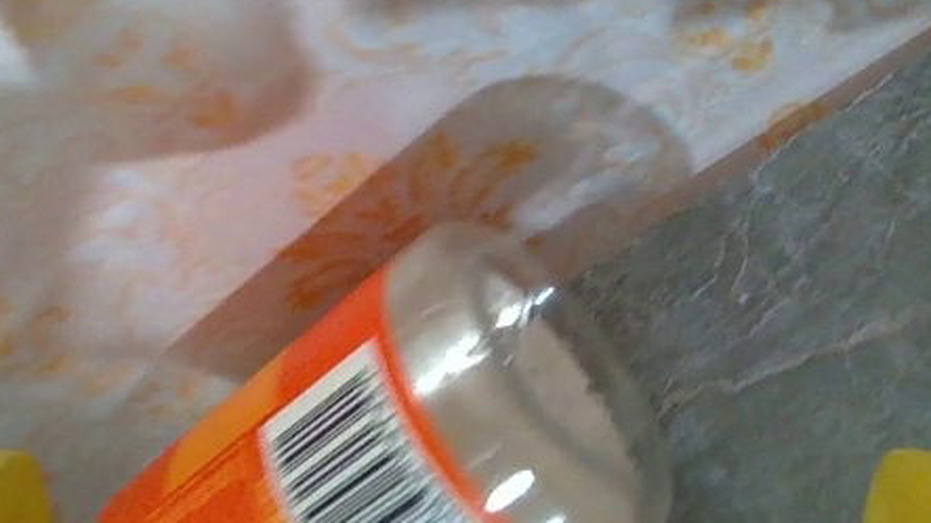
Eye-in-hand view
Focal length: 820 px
Robot, how far forward along the approach axis is the bottle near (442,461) from your fingertips? Reply in plain English.
Answer: About 1 centimetre.
